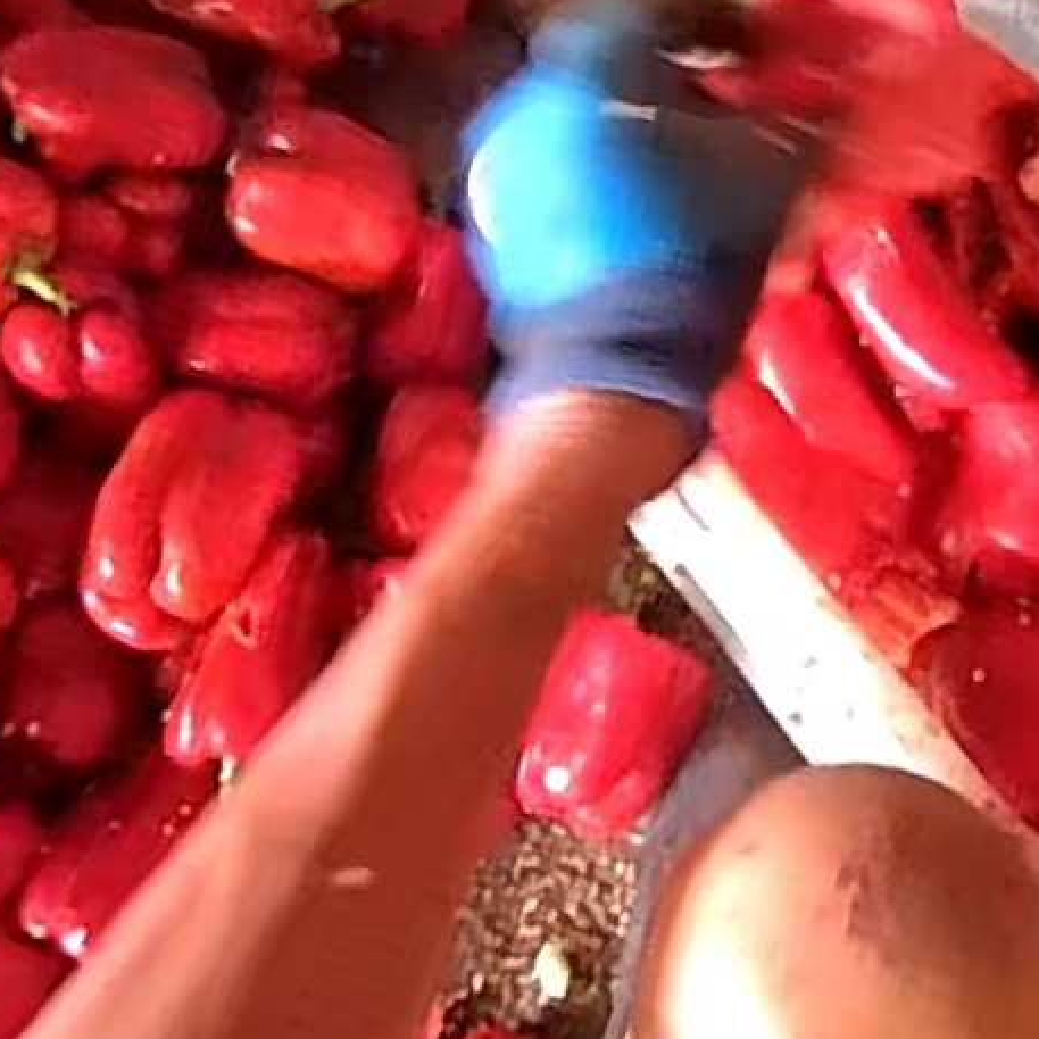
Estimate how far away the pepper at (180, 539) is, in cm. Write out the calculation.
Edges: (259, 402), (110, 639)
Physical span ≈ 14.6 cm
Span in pixels = √((259 − 110)² + (639 − 402)²) = 280 px
Focal length ≈ 1390 px
Distance = focal length × physical span / span in pixels = 1390 × 14.6 / 280 = 72.5 cm
